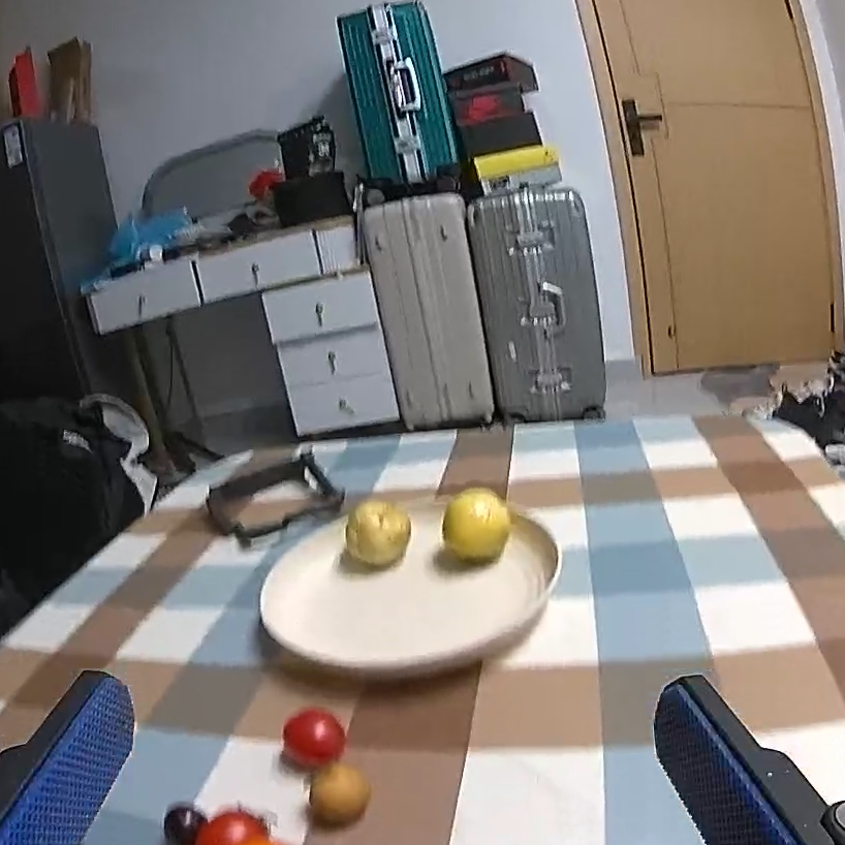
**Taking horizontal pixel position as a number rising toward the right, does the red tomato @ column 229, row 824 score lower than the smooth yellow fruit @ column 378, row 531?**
yes

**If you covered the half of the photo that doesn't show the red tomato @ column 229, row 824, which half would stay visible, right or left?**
left

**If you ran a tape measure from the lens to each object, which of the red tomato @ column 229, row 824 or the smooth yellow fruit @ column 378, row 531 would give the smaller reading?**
the red tomato

